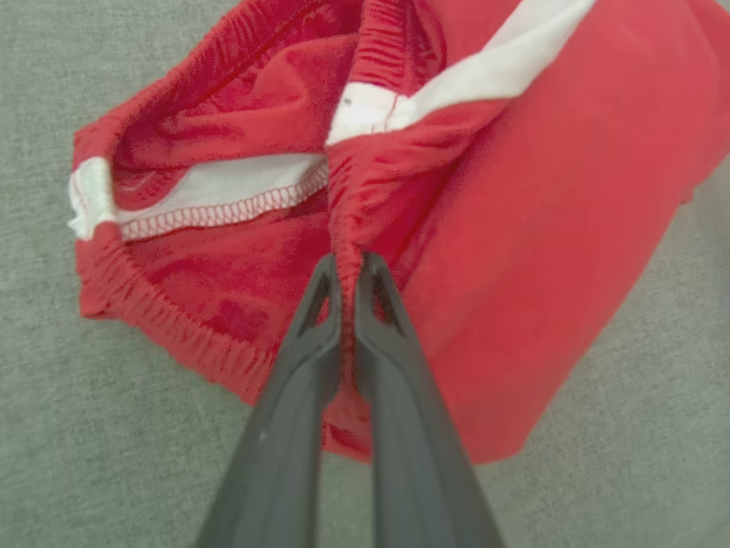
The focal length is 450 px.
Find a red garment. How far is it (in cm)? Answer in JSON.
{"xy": [461, 102], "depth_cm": 11.3}
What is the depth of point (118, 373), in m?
0.130
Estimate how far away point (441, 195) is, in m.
0.121
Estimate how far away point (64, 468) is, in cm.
12.0
